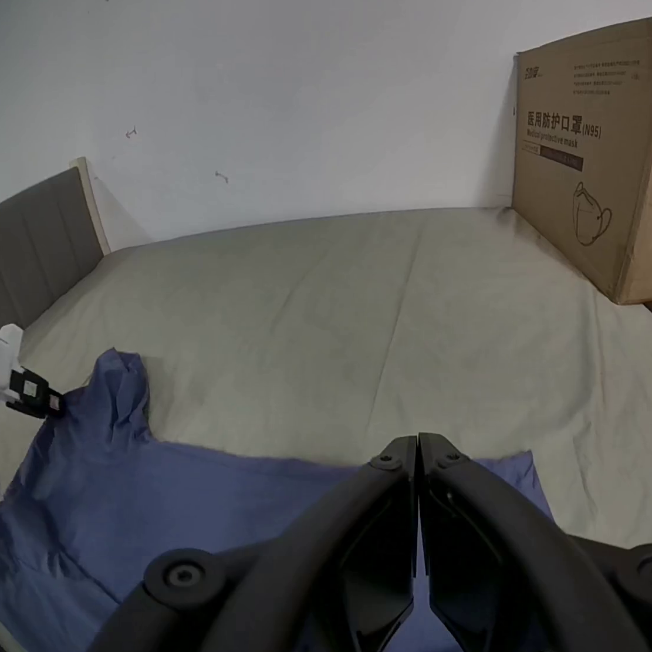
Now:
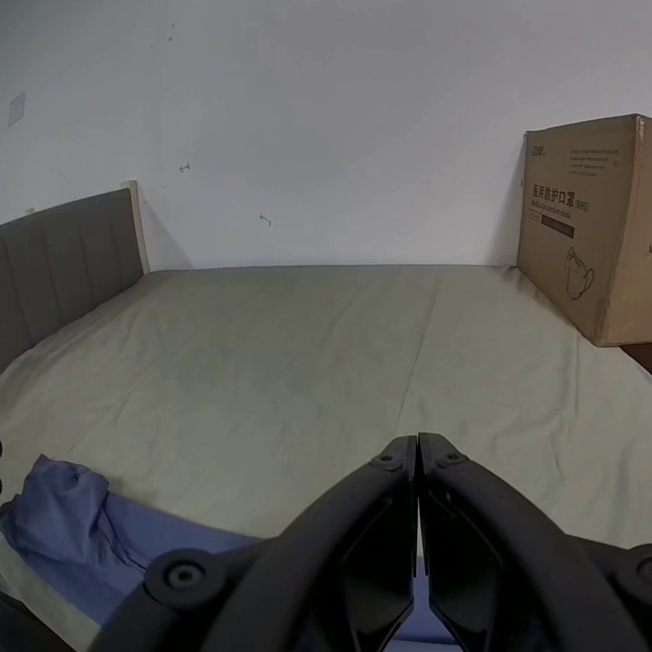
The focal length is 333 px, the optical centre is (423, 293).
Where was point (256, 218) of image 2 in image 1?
[212, 176]
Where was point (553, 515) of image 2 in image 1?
hidden
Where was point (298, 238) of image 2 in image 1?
[260, 193]
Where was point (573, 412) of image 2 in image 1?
[599, 399]
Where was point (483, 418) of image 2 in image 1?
[483, 418]
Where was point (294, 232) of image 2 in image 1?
[255, 187]
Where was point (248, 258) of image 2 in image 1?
[209, 222]
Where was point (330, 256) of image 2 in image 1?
[298, 209]
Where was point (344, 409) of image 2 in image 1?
[298, 413]
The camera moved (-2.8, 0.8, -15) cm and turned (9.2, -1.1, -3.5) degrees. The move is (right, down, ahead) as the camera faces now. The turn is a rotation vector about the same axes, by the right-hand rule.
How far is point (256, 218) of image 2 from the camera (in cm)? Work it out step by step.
In image 1: (212, 176)
Lens distortion: too large to triangulate
Estimated depth ≈ 109.6 cm
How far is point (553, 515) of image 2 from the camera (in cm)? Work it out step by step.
In image 1: hidden, so can't triangulate
Estimated depth ≈ 31.0 cm
